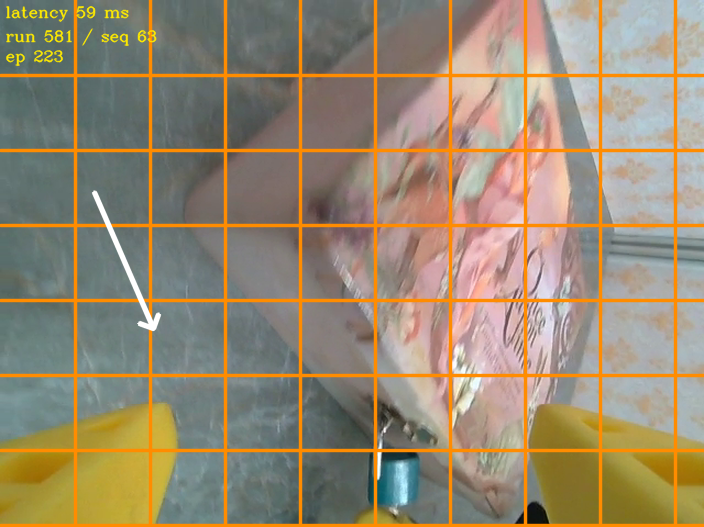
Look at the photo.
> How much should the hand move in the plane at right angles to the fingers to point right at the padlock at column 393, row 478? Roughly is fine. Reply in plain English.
Just 1 inch right and 4 inches down.
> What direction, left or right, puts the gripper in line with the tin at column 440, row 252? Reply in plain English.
The tin at column 440, row 252? right.
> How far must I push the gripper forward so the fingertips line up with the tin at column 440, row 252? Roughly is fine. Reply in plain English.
Close to 3 inches.
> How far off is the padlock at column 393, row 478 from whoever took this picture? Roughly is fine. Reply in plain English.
Close to 8 inches.
